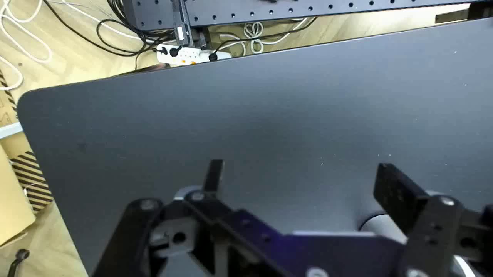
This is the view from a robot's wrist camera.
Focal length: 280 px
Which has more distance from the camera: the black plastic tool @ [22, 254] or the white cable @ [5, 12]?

the black plastic tool

